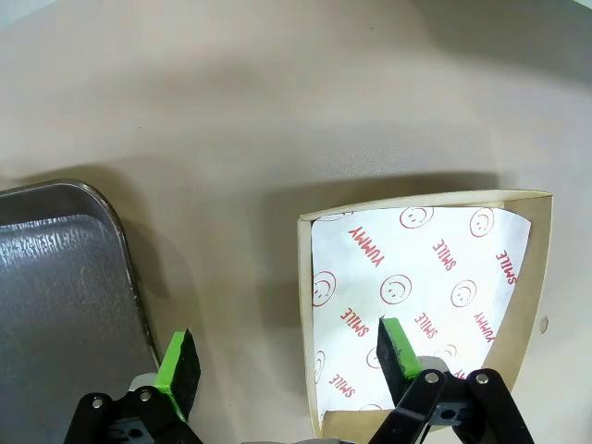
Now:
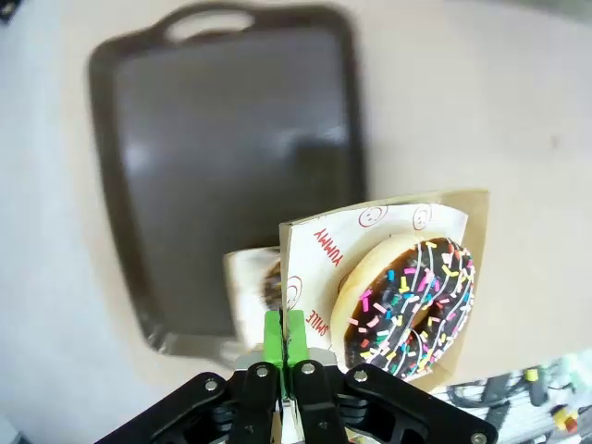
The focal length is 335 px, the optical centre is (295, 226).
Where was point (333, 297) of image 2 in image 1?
out of view
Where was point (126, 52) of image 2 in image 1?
out of view
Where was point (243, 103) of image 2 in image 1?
[18, 334]
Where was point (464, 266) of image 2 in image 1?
moved
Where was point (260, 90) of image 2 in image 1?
[29, 320]
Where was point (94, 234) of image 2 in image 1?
out of view
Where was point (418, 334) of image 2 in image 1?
out of view
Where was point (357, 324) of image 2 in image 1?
out of view
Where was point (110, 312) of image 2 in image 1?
out of view
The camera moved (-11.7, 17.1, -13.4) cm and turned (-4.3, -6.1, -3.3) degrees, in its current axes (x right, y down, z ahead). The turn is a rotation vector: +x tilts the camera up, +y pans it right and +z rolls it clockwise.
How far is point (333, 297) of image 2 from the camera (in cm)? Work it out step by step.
Same point in image 1: out of view, so can't triangulate
Estimated depth ≈ 15.6 cm
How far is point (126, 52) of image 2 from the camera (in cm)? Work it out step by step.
Same point in image 1: out of view, so can't triangulate
Estimated depth ≈ 29.5 cm
